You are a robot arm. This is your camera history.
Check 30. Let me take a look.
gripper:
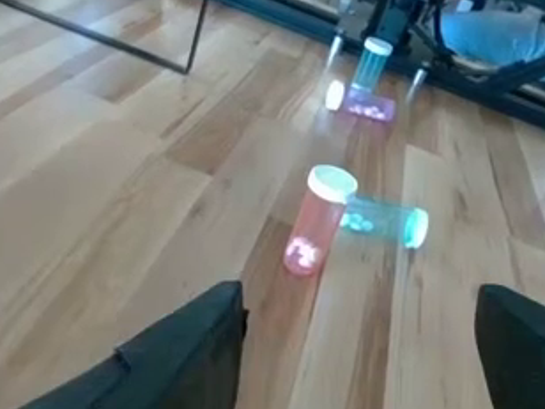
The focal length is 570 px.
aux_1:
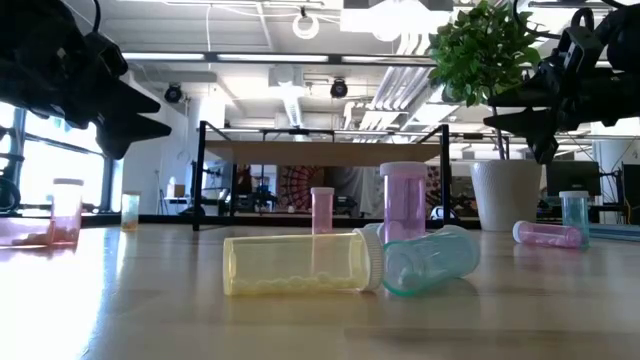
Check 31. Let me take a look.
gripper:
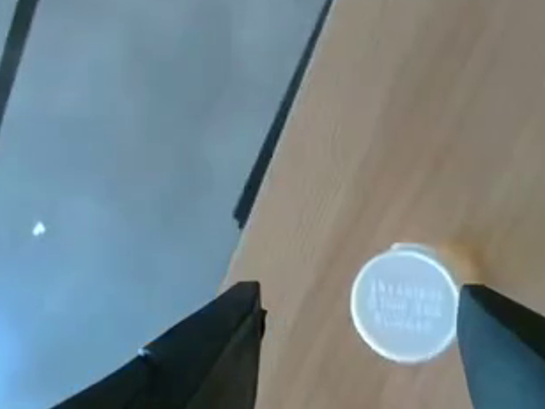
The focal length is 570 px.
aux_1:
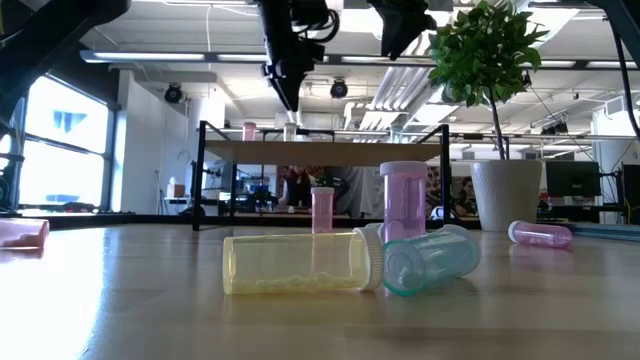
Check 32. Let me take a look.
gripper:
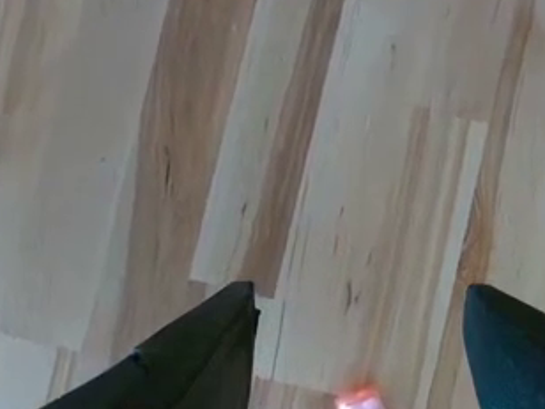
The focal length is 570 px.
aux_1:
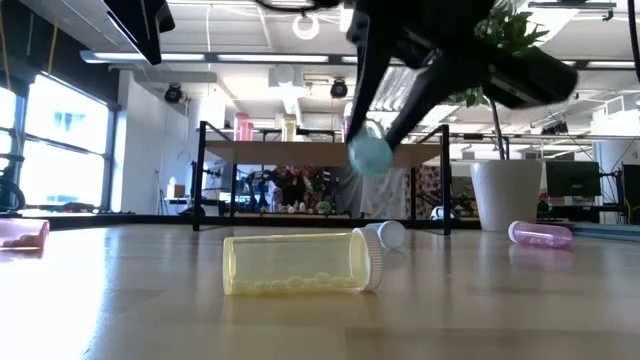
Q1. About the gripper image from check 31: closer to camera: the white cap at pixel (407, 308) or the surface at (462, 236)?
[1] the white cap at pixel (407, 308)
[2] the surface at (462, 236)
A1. 1

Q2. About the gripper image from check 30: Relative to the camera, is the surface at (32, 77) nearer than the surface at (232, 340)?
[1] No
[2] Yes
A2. 1

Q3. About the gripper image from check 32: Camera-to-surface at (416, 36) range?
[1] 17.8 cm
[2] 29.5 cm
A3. 2

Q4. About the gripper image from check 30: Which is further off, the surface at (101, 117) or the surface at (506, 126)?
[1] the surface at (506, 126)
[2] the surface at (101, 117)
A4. 1

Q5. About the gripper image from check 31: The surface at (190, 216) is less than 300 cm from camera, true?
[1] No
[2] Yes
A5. 2

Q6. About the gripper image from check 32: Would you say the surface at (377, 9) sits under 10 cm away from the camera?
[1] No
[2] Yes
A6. 1

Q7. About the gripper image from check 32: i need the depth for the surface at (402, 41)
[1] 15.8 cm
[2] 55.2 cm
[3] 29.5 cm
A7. 3

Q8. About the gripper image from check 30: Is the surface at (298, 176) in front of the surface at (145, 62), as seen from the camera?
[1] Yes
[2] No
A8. 1

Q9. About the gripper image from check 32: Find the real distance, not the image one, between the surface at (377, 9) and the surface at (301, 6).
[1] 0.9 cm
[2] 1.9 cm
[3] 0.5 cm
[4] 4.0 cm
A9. 4

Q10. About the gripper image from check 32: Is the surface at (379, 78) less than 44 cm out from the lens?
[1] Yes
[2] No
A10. 1

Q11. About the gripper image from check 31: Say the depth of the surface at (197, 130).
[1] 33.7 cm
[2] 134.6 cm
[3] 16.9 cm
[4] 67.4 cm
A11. 2

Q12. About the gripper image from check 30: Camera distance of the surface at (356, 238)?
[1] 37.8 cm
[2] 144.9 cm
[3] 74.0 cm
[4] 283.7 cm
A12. 1

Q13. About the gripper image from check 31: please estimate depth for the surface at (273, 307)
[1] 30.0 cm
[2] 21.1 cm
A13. 2

